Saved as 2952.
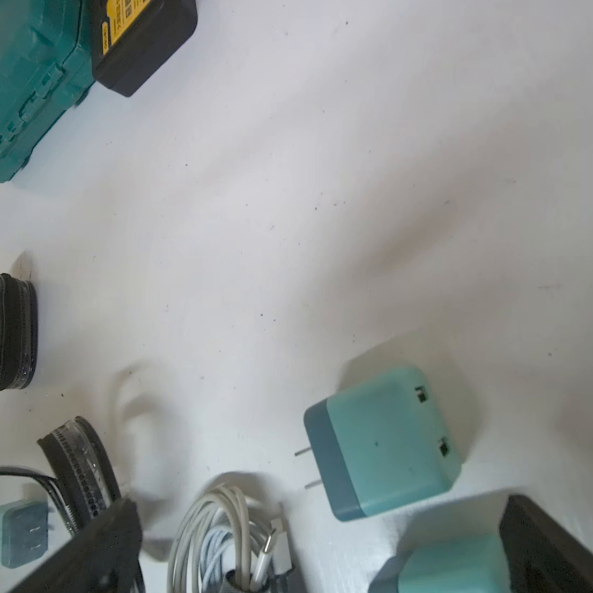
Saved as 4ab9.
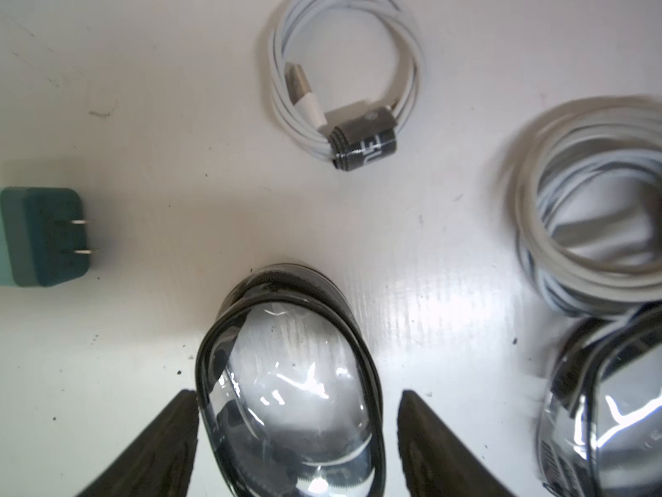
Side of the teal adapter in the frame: left.
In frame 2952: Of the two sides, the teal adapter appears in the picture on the right.
